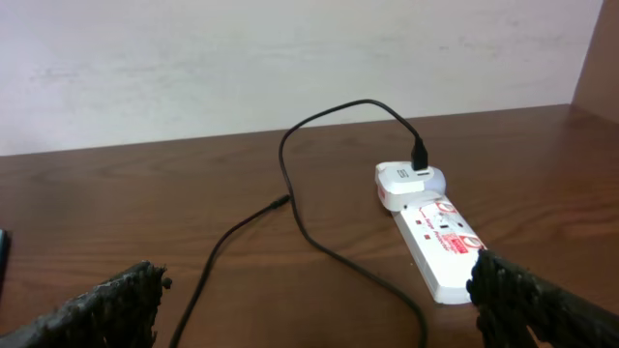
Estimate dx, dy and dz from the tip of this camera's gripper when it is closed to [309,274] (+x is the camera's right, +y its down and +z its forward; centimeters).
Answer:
(0.4, 6.6, 21.7)

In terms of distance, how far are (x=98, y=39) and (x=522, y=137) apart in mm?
729

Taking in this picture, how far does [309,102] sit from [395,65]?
17.2 cm

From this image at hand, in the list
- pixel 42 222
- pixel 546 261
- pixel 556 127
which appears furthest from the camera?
pixel 556 127

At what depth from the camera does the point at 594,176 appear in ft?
1.352

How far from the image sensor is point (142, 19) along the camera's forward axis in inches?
20.11

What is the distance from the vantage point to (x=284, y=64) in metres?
0.562

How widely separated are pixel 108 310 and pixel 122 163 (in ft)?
1.826

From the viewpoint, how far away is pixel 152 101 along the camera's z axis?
1.900 feet

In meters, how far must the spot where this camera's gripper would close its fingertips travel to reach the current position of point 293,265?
0.237

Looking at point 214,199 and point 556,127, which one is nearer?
point 214,199

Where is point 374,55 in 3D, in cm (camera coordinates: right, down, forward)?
(12.3, -21.1, 56.4)

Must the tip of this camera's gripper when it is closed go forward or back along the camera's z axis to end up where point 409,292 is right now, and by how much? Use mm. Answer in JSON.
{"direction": "forward", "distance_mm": 189}

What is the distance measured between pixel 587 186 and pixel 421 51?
1.074ft

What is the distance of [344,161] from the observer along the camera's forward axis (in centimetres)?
49.7

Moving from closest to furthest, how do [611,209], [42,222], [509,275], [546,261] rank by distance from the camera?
[509,275] → [546,261] → [611,209] → [42,222]

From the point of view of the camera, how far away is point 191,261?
0.339 metres

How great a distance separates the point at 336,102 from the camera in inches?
23.81

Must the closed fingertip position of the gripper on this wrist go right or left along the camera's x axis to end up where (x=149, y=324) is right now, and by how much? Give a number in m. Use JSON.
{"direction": "left", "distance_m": 0.044}

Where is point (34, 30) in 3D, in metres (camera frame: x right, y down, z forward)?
(-0.445, -0.232, 0.509)

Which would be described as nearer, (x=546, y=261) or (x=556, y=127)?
(x=546, y=261)

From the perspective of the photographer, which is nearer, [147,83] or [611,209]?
[611,209]

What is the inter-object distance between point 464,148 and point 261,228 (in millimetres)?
349

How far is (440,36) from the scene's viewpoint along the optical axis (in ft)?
1.819

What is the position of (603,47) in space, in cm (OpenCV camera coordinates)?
(52.5, -22.1, 55.3)

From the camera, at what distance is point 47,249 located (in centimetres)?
37.3

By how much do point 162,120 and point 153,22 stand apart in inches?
6.77
